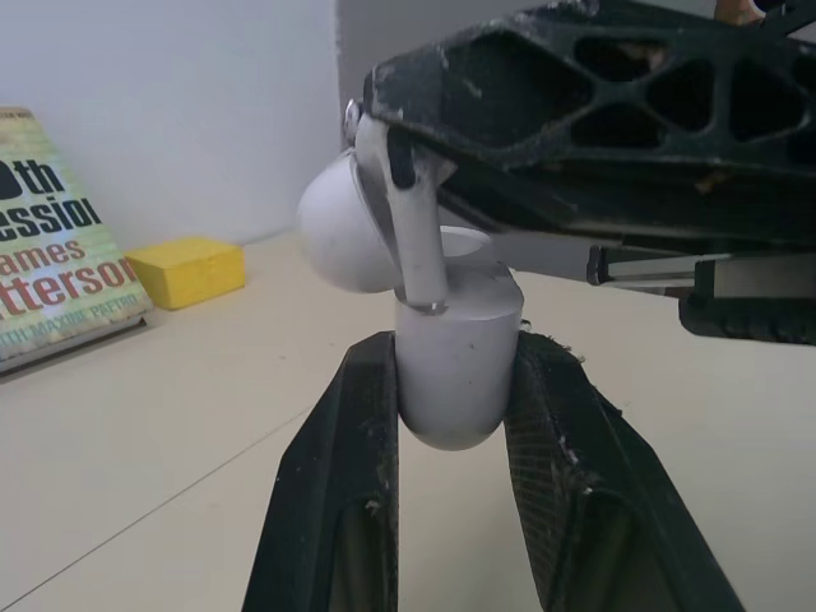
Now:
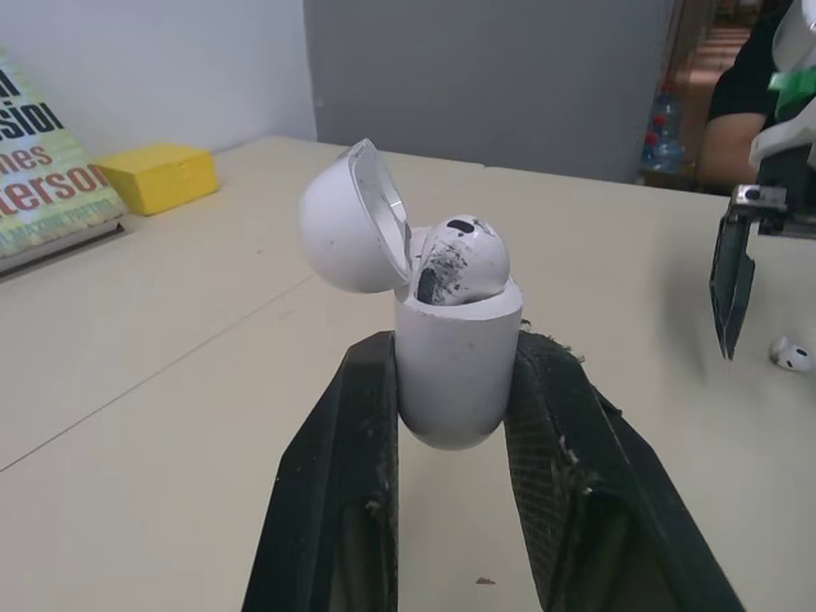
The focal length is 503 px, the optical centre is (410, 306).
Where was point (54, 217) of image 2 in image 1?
[77, 312]
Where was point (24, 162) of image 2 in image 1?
[57, 256]
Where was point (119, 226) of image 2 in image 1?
[142, 320]
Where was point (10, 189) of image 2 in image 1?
[39, 283]
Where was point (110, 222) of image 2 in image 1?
[133, 317]
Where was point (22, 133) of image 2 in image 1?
[60, 227]
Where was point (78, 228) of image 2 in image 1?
[100, 324]
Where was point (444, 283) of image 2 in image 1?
moved
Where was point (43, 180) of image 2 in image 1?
[73, 274]
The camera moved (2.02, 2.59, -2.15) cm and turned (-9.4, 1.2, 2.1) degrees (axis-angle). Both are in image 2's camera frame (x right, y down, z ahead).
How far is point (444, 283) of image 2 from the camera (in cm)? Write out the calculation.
Match in image 1: it moved, so can't triangulate
Estimated depth ≈ 7.3 cm
